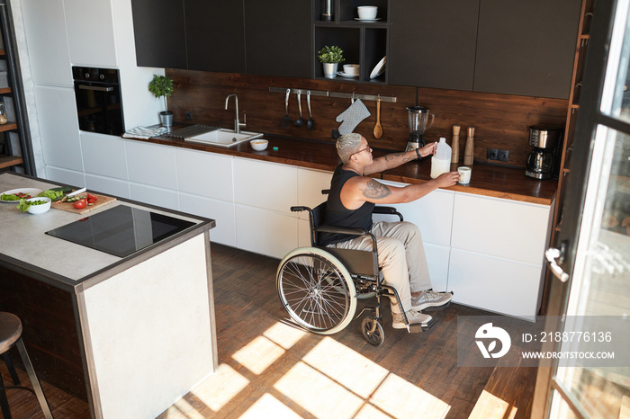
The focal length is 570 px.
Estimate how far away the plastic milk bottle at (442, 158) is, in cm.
350.4
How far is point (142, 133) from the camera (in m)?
4.680
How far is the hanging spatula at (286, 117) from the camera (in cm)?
448.6
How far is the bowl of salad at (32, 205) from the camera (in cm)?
286.9
